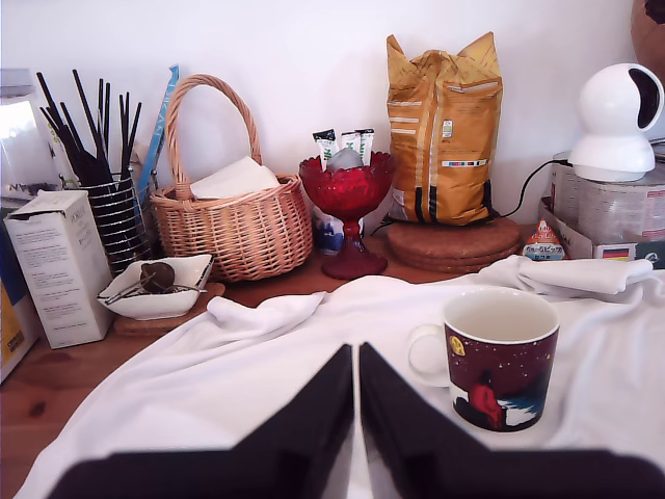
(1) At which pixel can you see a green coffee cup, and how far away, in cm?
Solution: No green coffee cup in this image
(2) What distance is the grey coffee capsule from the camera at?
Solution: 60.0 centimetres
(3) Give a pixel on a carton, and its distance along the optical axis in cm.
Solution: column 59, row 264, 48.5 centimetres
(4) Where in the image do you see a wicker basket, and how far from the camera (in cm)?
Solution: column 233, row 222, 57.2 centimetres
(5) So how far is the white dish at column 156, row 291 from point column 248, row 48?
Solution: 37.3 centimetres
